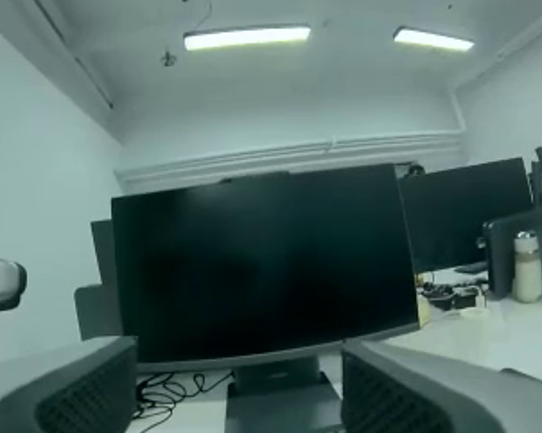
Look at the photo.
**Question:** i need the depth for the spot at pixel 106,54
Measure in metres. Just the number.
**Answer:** 2.53

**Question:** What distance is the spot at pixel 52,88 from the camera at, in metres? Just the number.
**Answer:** 1.64

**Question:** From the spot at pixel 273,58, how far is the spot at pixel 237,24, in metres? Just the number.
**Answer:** 0.77

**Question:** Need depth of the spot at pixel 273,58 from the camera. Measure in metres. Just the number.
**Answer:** 3.28

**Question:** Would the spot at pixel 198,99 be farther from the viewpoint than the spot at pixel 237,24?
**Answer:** Yes.

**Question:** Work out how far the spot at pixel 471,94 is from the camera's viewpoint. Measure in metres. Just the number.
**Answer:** 3.66

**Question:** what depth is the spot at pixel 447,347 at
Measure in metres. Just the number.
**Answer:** 0.57

